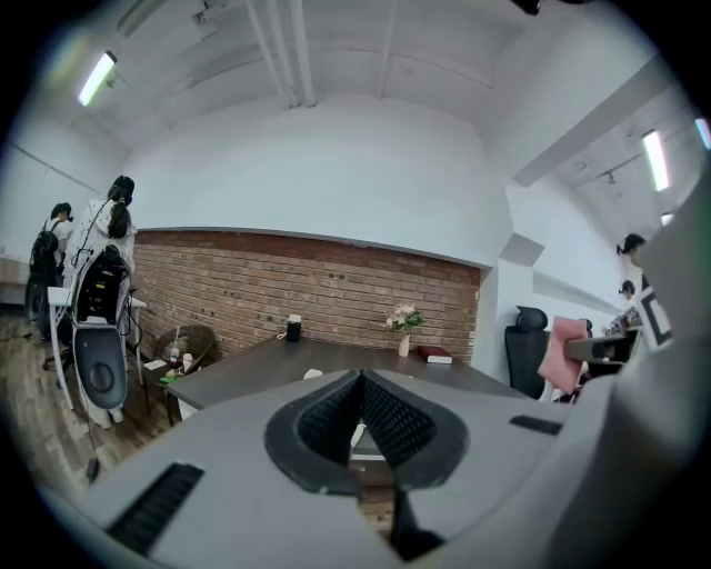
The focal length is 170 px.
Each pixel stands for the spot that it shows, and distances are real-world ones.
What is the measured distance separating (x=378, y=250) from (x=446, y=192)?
0.67 metres

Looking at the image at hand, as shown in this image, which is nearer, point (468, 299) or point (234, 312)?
point (234, 312)

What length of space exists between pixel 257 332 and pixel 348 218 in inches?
39.27

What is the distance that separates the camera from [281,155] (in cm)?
102.8

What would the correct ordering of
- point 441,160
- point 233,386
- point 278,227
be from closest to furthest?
point 233,386
point 278,227
point 441,160

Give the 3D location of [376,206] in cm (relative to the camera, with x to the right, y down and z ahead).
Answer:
(11.0, -51.4, 101.8)

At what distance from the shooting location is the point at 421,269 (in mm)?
1144

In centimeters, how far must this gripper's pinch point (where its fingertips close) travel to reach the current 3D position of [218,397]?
47.7

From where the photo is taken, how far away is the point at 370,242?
3.353ft

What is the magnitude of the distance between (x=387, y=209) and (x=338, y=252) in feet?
1.43

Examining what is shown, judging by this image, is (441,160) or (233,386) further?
(441,160)

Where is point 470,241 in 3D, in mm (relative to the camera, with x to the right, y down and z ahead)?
(788, -309, 1035)

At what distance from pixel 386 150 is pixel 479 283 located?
1.27 m

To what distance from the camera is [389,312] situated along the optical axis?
1.11m

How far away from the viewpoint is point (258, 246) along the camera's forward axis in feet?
3.62

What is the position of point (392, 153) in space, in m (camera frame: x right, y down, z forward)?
(0.255, -0.999, 1.063)

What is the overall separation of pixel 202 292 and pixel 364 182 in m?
1.50

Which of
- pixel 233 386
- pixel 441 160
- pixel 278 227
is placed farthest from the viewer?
pixel 441 160

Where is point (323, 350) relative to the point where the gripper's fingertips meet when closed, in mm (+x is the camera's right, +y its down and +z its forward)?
(-204, 312, 776)

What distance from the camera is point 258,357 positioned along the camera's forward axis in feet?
2.03

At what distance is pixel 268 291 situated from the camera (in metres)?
1.08

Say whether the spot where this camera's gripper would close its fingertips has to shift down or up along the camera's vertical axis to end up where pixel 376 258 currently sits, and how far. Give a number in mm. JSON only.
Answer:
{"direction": "up", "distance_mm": 239}

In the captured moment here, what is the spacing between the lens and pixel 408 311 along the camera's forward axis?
0.92 m

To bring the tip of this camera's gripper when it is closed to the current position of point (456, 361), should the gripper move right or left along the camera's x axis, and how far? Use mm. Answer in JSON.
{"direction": "right", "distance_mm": 589}

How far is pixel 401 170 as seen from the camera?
41.38 inches

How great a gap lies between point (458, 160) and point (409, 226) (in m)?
0.85

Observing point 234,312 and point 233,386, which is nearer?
point 233,386
